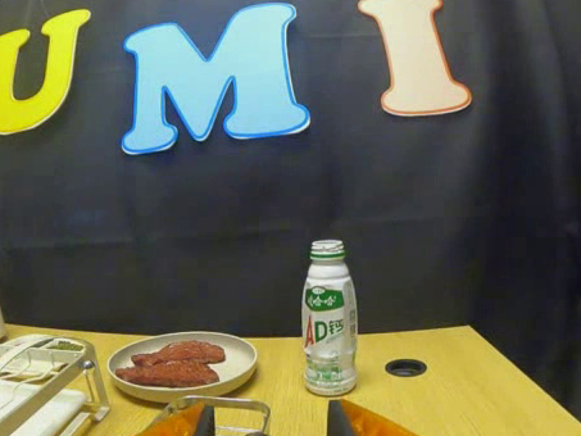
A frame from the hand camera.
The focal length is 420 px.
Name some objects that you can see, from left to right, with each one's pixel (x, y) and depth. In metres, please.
white plate: [239, 367], 0.503 m
blue letter M: [249, 58], 0.643 m
white bottle: [328, 307], 0.409 m

